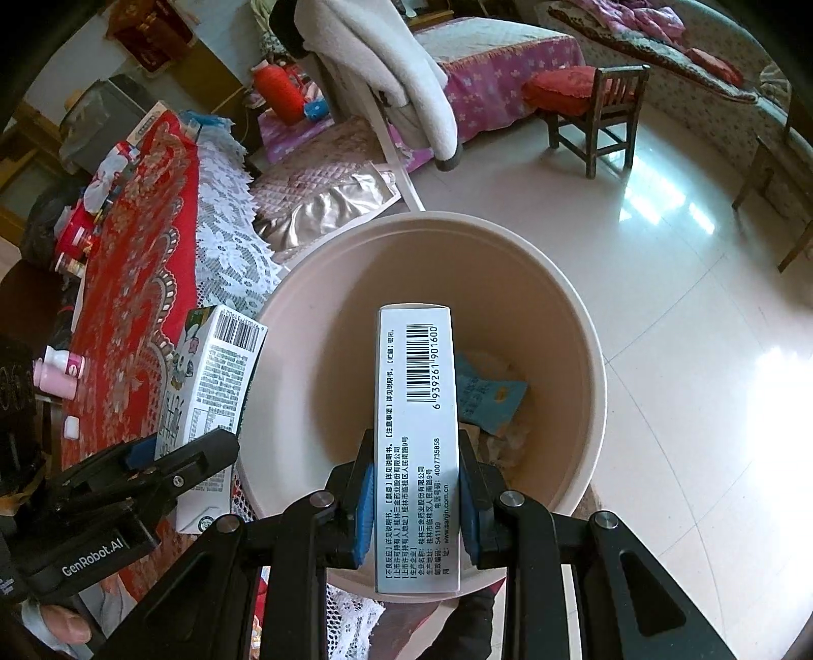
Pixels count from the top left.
Query: Before the grasp: does the box at (416, 402) fit within a 0.6 inches grip aperture? (Y/N)
Result: N
Query: Check which of the box at (416, 402) and the trash bin at (514, 308) is farther from the camera. Answer in a sentence.
Result: Depth comparison of the box at (416, 402) and the trash bin at (514, 308): the farther is the trash bin.
